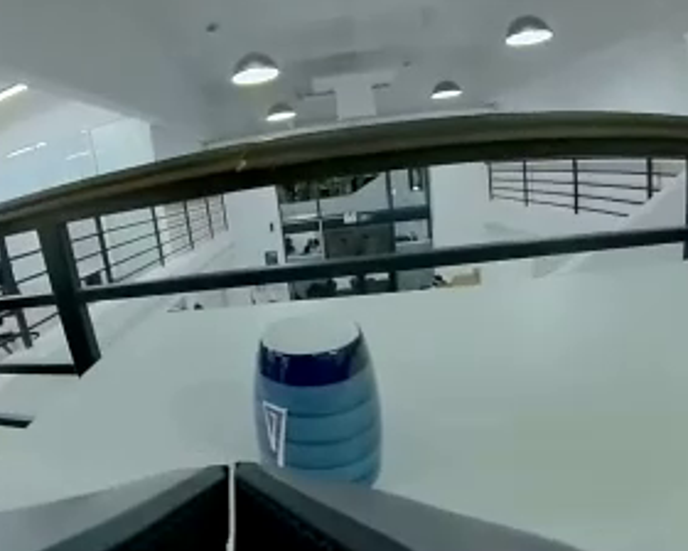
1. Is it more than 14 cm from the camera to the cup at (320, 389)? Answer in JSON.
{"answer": true}
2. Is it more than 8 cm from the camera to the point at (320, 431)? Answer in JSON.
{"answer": true}
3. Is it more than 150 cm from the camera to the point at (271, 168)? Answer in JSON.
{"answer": false}
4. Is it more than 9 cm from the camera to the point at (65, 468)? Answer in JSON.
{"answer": true}
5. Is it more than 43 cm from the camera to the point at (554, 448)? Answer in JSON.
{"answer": false}
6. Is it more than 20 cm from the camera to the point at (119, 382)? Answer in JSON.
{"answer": true}
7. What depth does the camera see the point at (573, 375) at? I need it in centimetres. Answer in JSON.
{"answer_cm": 32.1}
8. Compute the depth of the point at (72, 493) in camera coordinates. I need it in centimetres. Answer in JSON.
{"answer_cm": 18.4}
